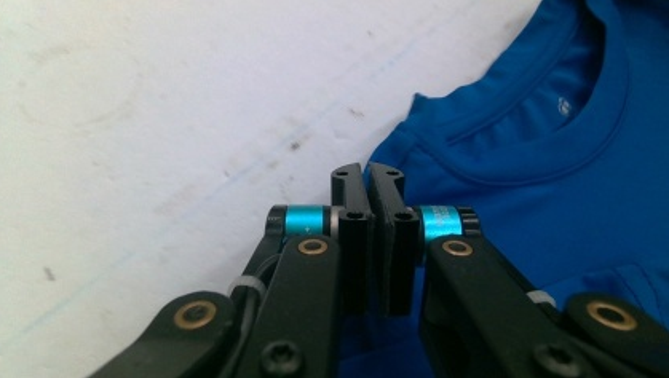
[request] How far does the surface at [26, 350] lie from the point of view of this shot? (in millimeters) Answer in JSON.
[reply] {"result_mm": 103}
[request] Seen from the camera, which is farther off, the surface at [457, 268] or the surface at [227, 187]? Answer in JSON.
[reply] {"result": "surface at [227, 187]"}
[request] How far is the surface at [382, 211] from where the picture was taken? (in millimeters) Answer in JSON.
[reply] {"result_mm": 88}
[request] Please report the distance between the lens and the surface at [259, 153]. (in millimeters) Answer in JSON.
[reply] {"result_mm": 142}
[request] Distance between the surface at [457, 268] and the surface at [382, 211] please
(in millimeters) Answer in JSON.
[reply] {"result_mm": 26}
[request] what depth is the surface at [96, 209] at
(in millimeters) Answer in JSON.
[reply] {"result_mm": 126}
